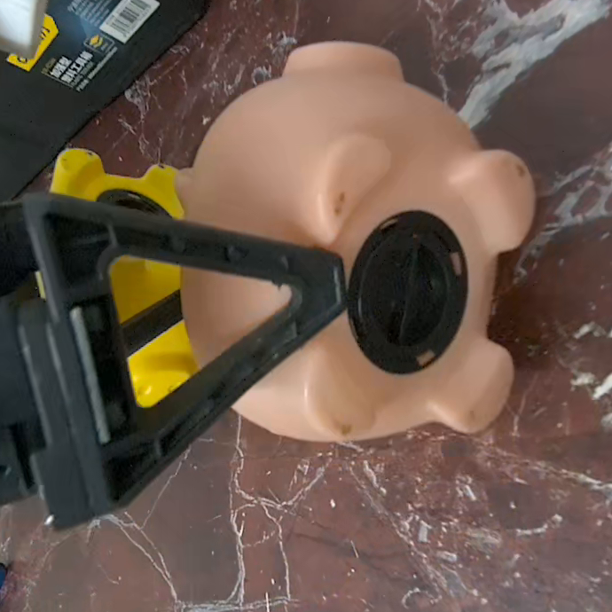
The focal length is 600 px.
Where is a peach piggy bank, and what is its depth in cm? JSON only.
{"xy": [339, 162], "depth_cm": 14.6}
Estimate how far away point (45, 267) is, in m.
0.117
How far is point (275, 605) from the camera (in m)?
0.276
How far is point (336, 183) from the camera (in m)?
0.146
